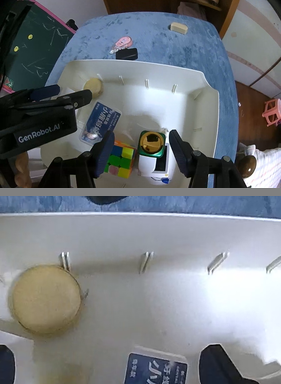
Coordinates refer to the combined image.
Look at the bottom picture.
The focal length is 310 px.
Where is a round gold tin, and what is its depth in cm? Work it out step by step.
Pixel: (46, 306)
Edge pixels: (11, 314), (79, 286)
Apparent size = √((79 - 11)² + (314 - 286)²) = 74 px
Real size ≈ 5.4 cm
Depth = focal length · real size / apparent size = 310 · 5.4 / 74 = 22.6 cm
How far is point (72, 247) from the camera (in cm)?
20.0
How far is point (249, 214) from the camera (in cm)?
26.6
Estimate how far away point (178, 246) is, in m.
0.203
